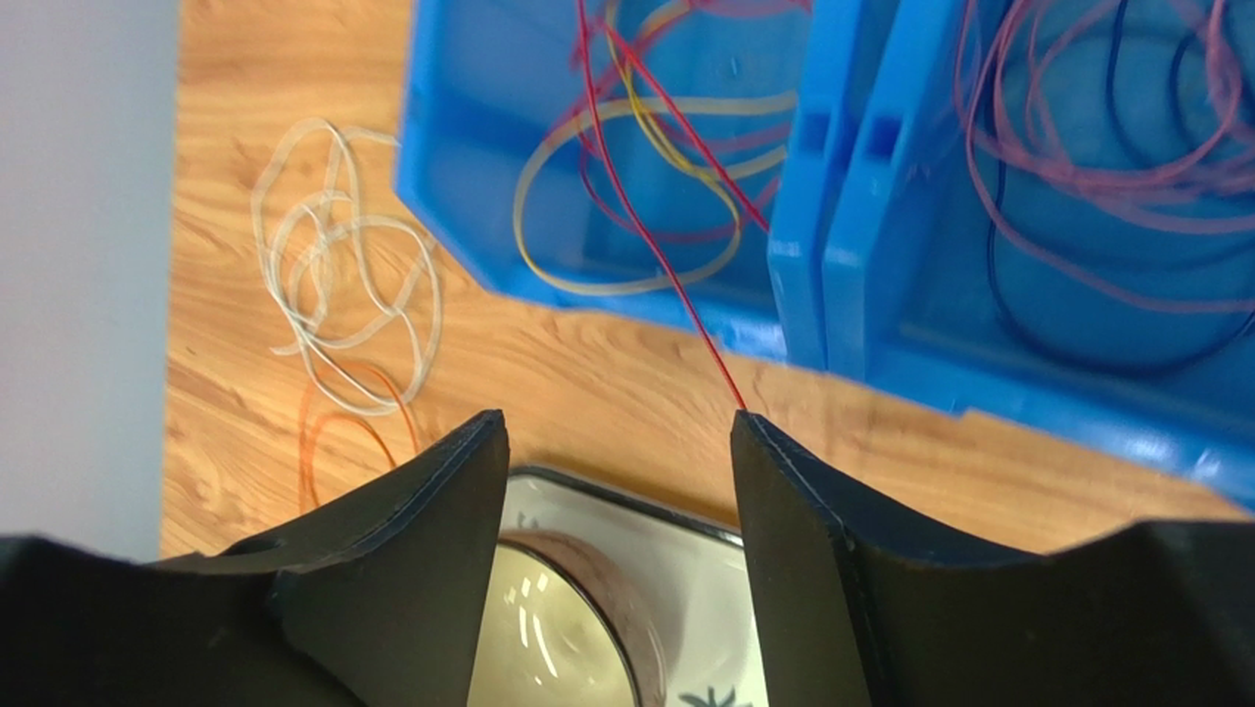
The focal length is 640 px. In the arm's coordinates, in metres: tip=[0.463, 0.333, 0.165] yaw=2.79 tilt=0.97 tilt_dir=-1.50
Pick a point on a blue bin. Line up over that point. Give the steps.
Blue bin: at (1092, 335)
Spot straight below the gripper: (789, 382)
Offset right in the picture ≈ 0.105 m
Offset up in the picture ≈ 0.021 m
Picture right, in the arm's axes = (cos(yaw), sin(yaw)) = (cos(2.79), sin(2.79)) = (-0.939, 0.344)
Picture up, in the arm's axes = (-sin(yaw), cos(yaw)) = (-0.344, -0.939)
Move = offset right × picture right + offset up × picture up = 0.105 × (-0.939, 0.344) + 0.021 × (-0.344, -0.939) = (-0.106, 0.016) m
Target = tip + move = (0.463, 0.333) + (-0.106, 0.016) = (0.357, 0.349) m
Length of the move = √((-0.106)² + 0.016²) = 0.107 m
Lined up already (within 0.02 m)? 0.107 ≥ 0.02, so no
